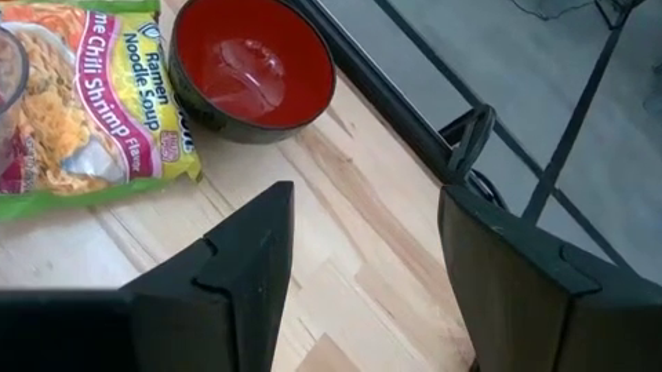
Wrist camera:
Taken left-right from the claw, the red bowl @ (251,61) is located 0.07m left.
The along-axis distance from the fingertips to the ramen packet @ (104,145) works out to 0.14m.
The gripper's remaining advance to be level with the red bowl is 0.23m.
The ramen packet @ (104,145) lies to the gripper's left.
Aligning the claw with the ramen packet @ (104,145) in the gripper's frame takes 0.14m left and 0.04m down.
